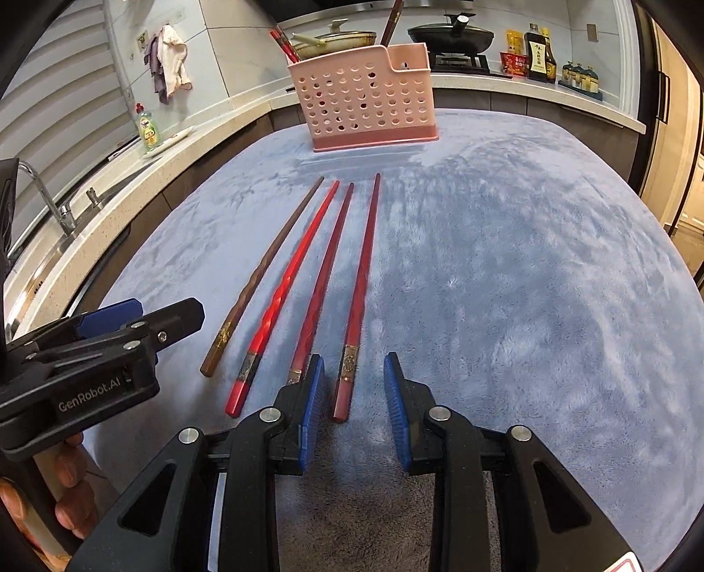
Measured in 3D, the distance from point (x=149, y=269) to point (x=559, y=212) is 0.430 metres.
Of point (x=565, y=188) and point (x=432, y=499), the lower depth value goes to point (x=432, y=499).
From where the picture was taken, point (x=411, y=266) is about 0.173 metres away.
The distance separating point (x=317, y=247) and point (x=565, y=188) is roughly 0.255 metres.
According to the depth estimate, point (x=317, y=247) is 0.206 metres from the camera.
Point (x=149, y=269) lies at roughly 0.257 metres from the camera.
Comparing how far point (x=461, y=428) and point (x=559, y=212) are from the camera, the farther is point (x=559, y=212).
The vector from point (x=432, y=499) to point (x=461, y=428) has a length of 0.048 metres.
